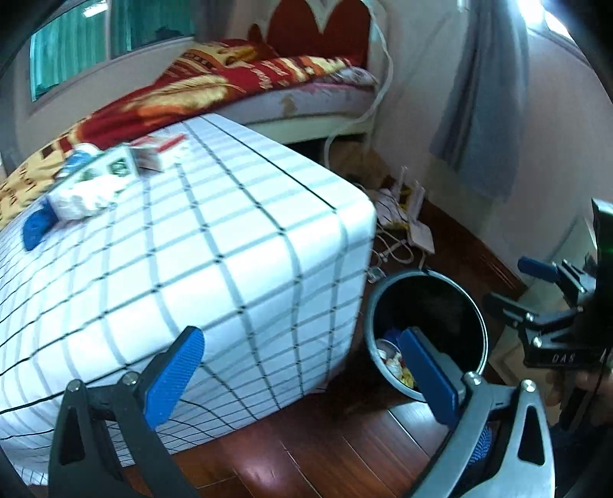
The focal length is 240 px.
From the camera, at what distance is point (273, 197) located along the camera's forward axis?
0.189 metres

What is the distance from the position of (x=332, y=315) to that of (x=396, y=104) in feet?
3.178

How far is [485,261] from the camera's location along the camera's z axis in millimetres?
710

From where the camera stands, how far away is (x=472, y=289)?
0.662 m

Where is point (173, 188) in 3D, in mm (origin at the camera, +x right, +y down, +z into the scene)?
(-133, -76, 212)

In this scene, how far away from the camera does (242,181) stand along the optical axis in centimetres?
21.1

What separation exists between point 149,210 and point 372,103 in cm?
98.8

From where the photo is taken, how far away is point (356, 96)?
29.17 inches

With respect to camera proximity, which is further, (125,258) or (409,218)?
(409,218)

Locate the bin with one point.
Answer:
(425, 330)

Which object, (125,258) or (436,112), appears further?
(436,112)

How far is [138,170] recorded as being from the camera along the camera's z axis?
251 mm

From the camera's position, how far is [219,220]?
0.171 metres

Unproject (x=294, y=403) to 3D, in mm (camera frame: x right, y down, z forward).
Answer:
(-13, 315, 448)

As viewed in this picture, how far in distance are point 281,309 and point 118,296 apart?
0.409 feet

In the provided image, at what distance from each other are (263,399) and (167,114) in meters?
0.651

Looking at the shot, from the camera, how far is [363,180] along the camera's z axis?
951 millimetres

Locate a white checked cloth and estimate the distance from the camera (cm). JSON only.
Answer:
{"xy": [215, 268], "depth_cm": 14.1}

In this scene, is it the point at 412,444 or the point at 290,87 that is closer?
the point at 412,444

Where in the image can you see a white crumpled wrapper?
[82,195]
